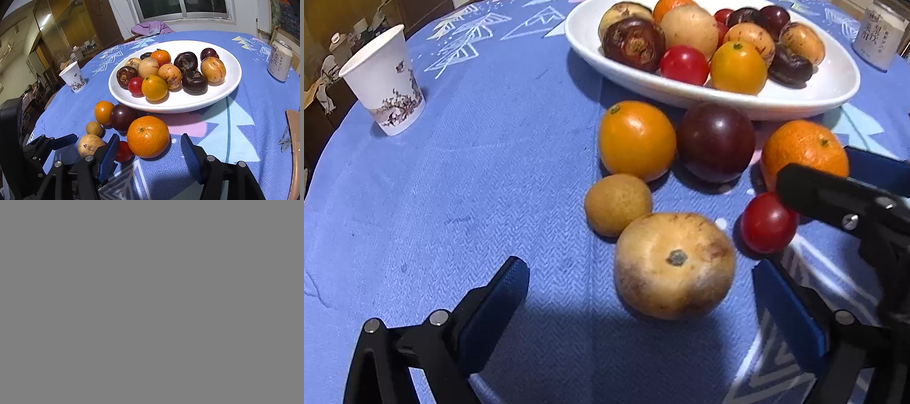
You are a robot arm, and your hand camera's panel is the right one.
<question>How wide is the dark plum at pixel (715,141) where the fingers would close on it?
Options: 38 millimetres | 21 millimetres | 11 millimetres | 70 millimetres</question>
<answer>38 millimetres</answer>
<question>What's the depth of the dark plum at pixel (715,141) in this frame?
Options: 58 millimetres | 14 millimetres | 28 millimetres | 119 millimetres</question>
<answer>119 millimetres</answer>
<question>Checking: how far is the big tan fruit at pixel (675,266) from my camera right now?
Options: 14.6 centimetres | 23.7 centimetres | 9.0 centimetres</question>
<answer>9.0 centimetres</answer>
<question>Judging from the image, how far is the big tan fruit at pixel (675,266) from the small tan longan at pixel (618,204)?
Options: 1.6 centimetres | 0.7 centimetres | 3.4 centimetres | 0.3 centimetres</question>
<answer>3.4 centimetres</answer>
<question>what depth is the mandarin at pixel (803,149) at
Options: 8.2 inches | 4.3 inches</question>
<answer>4.3 inches</answer>
